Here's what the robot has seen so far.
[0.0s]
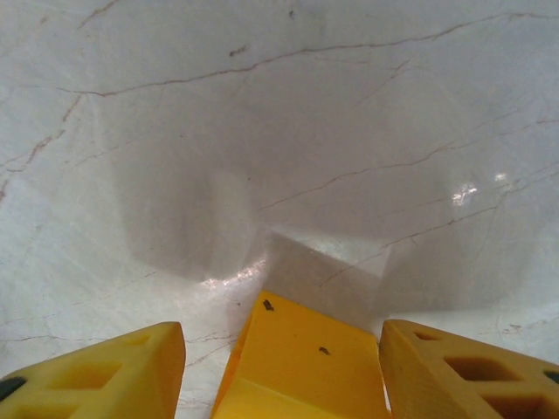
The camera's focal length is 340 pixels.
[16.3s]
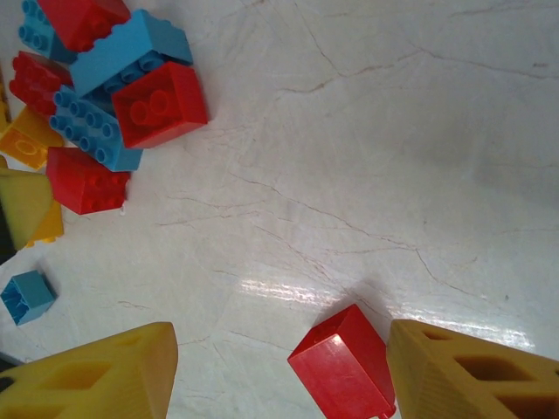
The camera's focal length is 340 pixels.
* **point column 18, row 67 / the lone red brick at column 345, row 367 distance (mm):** 277
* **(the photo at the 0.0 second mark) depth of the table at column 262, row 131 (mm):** 85
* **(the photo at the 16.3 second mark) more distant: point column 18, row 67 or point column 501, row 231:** point column 18, row 67
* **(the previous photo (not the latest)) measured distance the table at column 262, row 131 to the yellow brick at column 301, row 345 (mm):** 56
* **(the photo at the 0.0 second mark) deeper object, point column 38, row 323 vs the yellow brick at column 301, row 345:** point column 38, row 323
